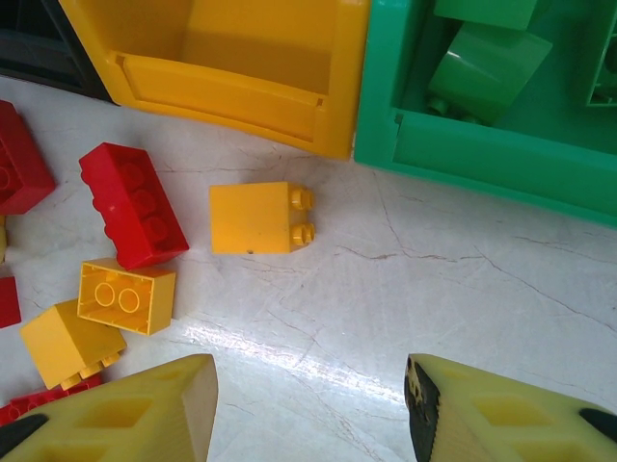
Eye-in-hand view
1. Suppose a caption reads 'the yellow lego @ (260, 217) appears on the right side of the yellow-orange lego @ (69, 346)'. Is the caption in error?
No.
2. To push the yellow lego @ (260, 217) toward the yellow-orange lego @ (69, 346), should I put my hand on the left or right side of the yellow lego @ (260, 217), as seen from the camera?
Right.
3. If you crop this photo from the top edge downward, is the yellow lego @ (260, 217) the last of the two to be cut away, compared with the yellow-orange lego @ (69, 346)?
No.
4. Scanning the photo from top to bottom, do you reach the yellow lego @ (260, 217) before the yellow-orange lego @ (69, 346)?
Yes.
